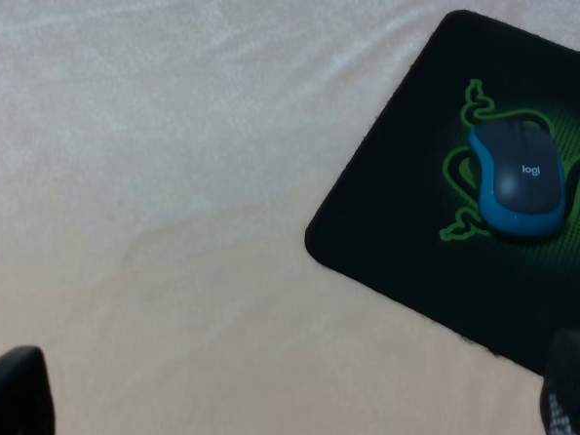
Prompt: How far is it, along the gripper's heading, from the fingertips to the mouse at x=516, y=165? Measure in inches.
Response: 10.3 inches

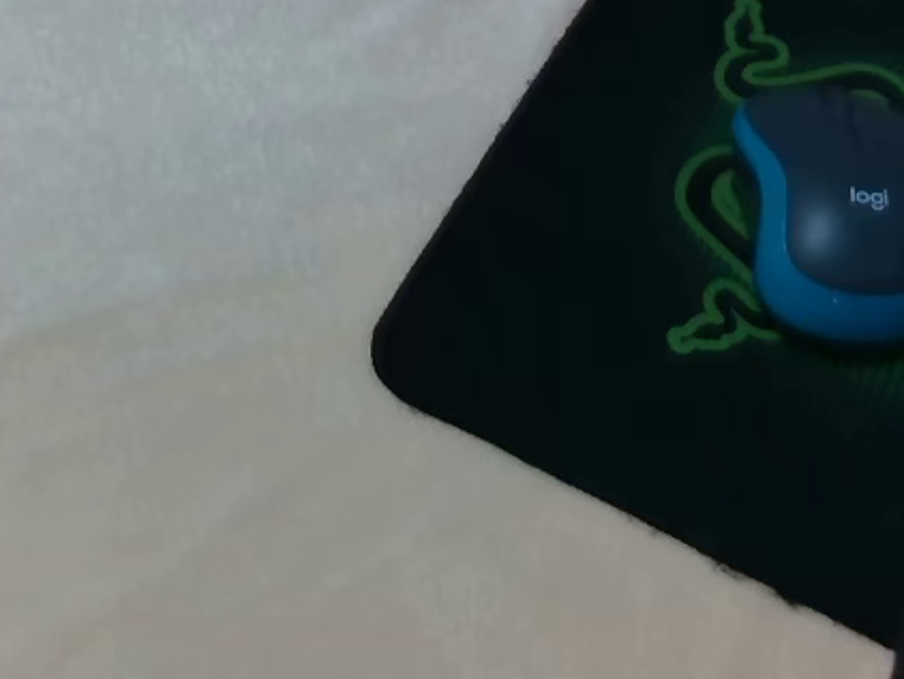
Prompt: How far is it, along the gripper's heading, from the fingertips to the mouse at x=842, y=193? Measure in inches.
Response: 10.2 inches

